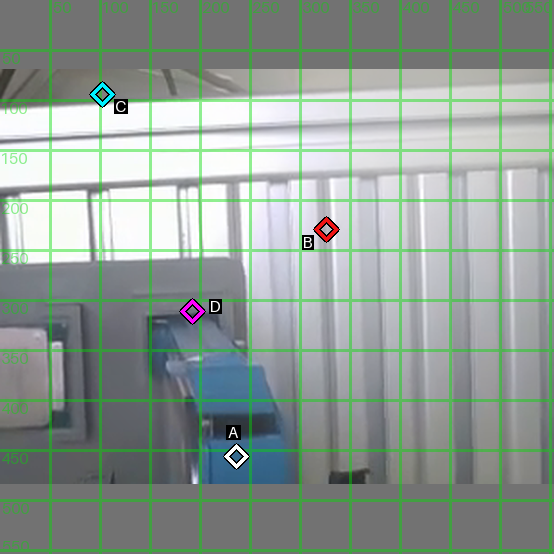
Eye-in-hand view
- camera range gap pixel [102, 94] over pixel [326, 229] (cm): 71
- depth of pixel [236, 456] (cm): 16
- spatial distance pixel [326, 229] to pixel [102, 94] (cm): 81
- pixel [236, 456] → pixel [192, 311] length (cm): 14
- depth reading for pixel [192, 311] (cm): 29
